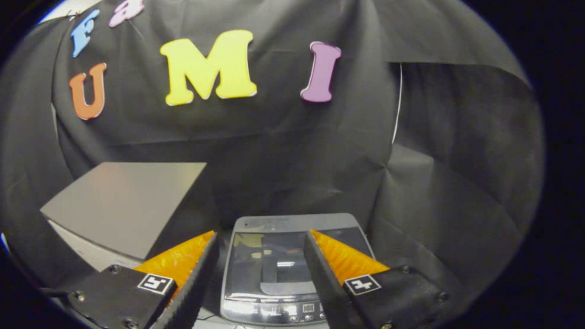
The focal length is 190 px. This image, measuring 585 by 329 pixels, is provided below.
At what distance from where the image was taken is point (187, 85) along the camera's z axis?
1.925 feet

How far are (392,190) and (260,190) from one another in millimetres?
639

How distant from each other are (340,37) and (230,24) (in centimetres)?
43.8

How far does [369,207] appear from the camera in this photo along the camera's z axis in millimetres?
942

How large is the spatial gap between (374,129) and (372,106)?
0.115 meters

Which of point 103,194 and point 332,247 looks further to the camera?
point 103,194

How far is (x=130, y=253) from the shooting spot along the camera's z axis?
149 millimetres

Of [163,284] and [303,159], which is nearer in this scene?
[163,284]

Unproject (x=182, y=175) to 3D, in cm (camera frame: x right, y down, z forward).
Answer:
(-23.3, 2.8, 36.7)

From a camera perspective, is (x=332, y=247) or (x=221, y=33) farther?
(x=221, y=33)

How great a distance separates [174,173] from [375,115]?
79.7 cm

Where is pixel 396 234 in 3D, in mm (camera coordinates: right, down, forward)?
(498, 365, 760)

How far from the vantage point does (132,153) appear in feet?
2.173

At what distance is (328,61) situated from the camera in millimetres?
665

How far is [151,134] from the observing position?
656 mm

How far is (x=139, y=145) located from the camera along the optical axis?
659 millimetres

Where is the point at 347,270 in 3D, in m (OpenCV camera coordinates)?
(0.033, 0.067, 0.091)

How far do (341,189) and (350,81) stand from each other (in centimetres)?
60.7

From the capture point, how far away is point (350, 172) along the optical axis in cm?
94.0

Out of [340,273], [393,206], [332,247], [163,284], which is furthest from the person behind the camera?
[393,206]

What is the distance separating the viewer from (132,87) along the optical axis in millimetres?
527

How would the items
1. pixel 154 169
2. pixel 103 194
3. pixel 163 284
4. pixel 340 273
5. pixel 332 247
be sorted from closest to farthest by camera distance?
pixel 163 284, pixel 340 273, pixel 332 247, pixel 103 194, pixel 154 169

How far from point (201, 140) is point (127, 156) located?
398 millimetres
